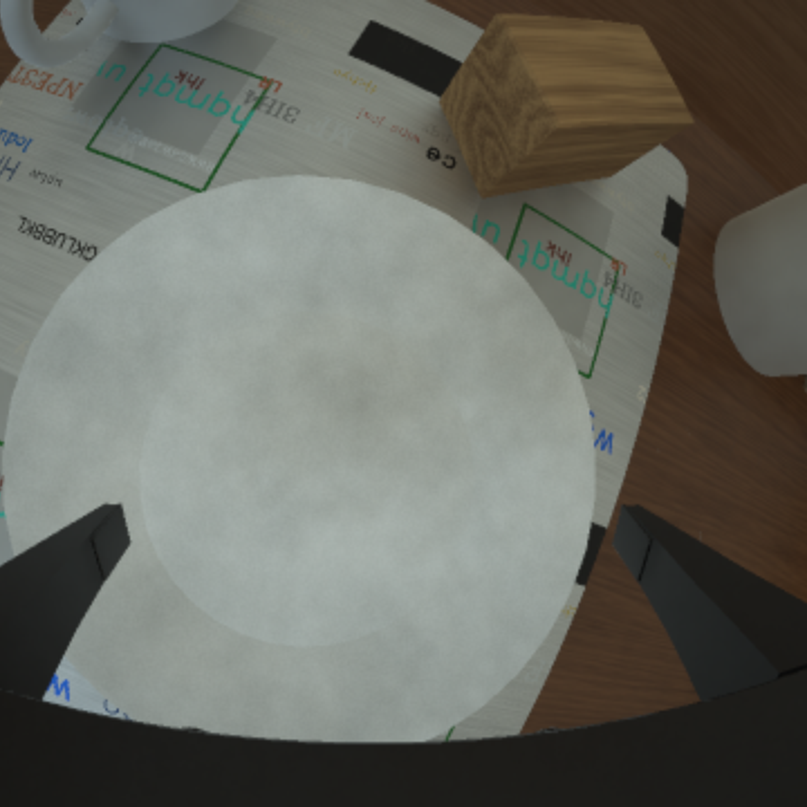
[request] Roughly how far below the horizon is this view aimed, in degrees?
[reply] Roughly 73 degrees.
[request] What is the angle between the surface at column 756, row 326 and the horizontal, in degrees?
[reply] Roughly 88 degrees.
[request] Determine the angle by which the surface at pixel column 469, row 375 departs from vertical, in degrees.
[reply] Roughly 67 degrees.
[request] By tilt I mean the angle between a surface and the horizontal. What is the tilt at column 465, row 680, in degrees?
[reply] Roughly 18 degrees.
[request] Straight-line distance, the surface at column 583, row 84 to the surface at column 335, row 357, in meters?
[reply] Roughly 0.12 metres.
